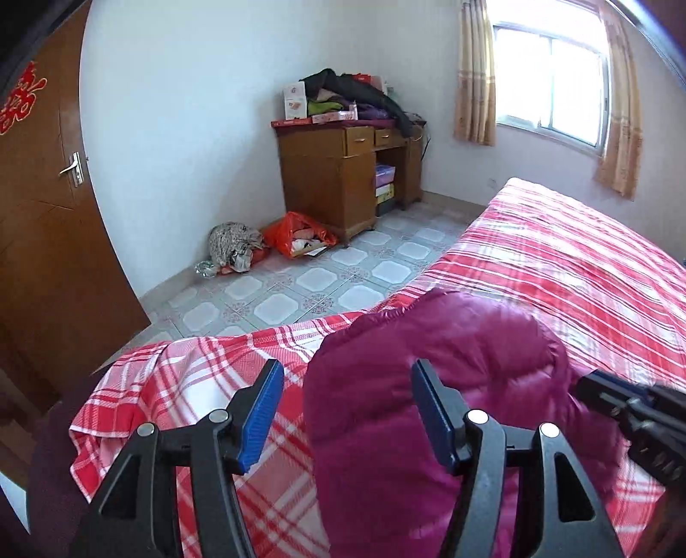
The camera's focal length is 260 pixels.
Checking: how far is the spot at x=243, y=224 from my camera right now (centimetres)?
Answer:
146.1cm
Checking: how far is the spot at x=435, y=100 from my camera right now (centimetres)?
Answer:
163.7cm
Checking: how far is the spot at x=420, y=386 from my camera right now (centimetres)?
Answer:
9.7cm
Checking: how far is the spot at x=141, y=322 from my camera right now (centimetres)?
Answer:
107.5cm
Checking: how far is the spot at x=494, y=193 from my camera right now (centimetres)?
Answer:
180.9cm
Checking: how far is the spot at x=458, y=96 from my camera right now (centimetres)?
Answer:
145.1cm
